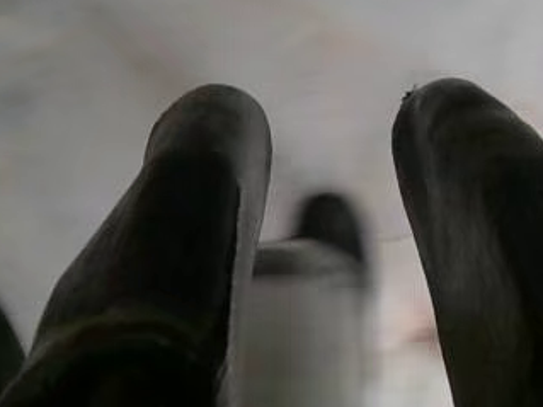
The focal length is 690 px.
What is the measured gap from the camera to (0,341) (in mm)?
631

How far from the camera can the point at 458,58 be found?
566 mm

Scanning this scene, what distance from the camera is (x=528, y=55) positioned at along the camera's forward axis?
559 millimetres

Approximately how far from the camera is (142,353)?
0.263 ft

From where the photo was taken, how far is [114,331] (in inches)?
3.18
